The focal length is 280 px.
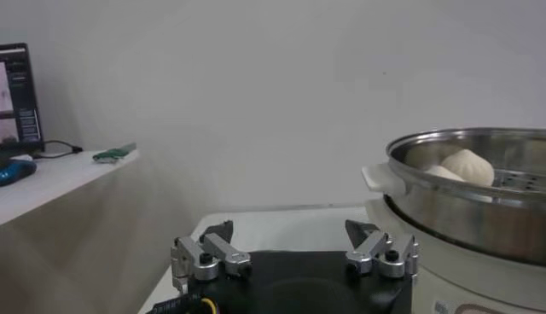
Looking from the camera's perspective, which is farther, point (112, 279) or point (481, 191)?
point (112, 279)

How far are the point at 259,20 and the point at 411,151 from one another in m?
0.433

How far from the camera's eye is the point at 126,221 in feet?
2.684

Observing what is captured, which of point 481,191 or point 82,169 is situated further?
point 82,169

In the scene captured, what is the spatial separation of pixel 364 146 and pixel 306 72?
0.227m

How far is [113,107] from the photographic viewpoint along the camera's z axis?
0.729 metres

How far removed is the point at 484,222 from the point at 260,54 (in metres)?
0.545

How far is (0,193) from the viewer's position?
41.4 centimetres

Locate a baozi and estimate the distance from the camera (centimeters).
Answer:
(467, 165), 42.6 centimeters

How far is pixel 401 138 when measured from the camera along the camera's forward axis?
1.530 feet

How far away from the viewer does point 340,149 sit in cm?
69.6

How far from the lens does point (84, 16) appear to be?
67.3 centimetres

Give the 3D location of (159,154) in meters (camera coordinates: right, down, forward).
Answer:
(-0.310, -0.015, 0.750)

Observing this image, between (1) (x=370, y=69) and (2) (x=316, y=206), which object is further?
(2) (x=316, y=206)

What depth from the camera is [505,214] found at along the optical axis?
257 mm

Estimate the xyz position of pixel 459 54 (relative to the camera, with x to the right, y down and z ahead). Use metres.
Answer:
(0.401, -0.230, 0.605)

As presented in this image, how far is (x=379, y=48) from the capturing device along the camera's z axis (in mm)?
620

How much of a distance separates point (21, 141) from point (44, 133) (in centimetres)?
10.6
